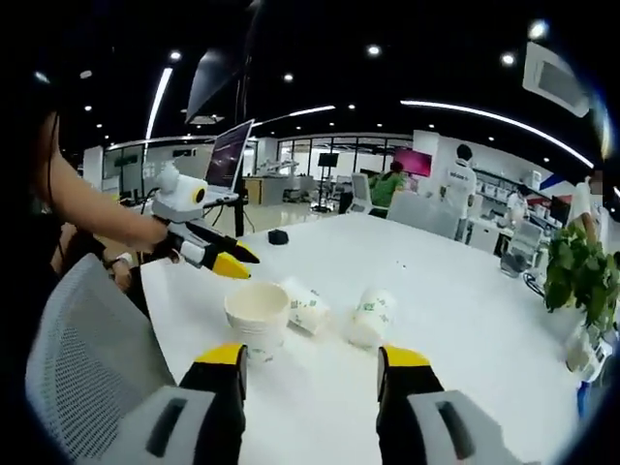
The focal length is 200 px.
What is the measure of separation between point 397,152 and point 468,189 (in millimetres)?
1243

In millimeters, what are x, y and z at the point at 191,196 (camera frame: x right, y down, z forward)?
(-167, -75, 247)

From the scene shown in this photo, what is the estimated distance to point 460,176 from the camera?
1.71m

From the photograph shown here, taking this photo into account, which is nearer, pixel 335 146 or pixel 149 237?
pixel 149 237

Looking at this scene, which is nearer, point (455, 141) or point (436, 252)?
point (436, 252)

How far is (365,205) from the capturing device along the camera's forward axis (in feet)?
7.18

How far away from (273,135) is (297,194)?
85.22 inches

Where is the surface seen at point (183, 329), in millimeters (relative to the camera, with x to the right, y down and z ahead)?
(-211, 134, 275)

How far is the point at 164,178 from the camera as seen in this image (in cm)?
21.2

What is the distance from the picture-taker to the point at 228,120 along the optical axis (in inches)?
172.95

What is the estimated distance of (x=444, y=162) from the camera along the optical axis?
3.64 m

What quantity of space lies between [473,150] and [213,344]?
540.8 centimetres

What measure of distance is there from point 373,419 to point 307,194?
5.55 m

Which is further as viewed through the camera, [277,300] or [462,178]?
[462,178]

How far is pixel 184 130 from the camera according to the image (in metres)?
4.37

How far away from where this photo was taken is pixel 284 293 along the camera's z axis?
23.5 cm

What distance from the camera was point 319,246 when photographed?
2.234ft
